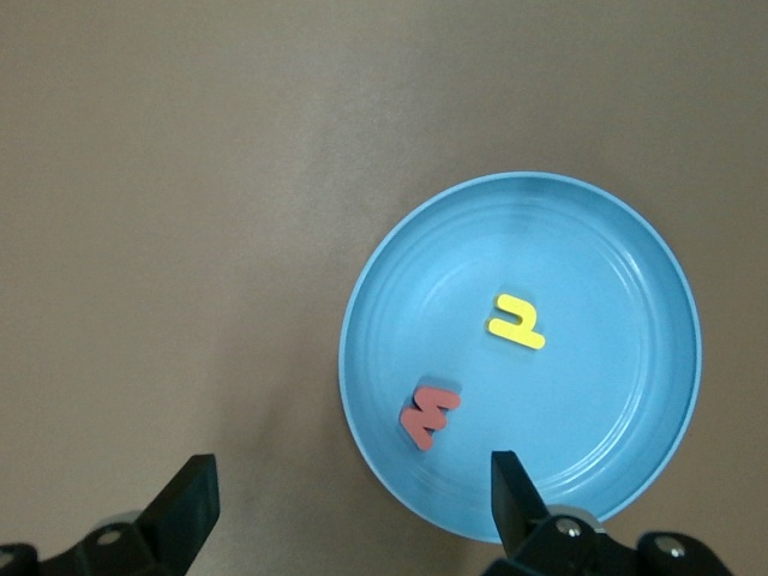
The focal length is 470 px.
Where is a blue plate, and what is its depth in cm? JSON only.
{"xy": [593, 407], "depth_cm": 26.7}
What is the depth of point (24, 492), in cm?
25.0
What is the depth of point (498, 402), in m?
0.265
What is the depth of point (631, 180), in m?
0.274
